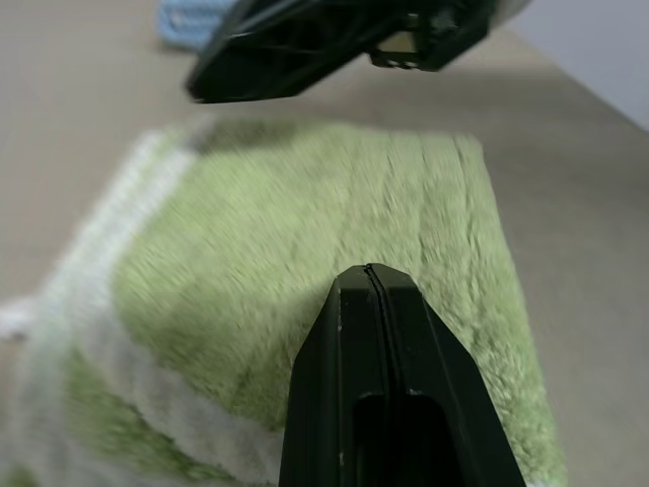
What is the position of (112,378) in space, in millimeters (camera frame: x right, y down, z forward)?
(-46, 29, 85)

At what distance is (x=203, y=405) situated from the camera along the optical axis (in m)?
0.08

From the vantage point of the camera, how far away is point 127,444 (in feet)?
0.26

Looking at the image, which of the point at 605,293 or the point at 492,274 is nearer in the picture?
the point at 492,274

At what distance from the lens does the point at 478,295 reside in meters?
0.10

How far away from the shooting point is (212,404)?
0.08m

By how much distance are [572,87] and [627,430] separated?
26.9cm

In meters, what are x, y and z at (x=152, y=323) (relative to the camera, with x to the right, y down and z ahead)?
(-0.039, 0.018, 0.091)

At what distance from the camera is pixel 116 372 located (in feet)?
0.28

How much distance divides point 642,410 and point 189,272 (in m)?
0.14

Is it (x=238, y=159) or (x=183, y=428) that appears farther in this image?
(x=238, y=159)

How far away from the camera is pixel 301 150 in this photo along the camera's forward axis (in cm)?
14.5

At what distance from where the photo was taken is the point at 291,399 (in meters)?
0.07

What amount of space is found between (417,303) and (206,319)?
49mm

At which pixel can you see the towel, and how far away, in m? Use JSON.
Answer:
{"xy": [303, 232], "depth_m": 0.114}

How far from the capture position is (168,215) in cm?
11.9

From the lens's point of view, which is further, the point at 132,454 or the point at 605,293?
the point at 605,293

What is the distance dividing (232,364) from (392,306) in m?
0.04
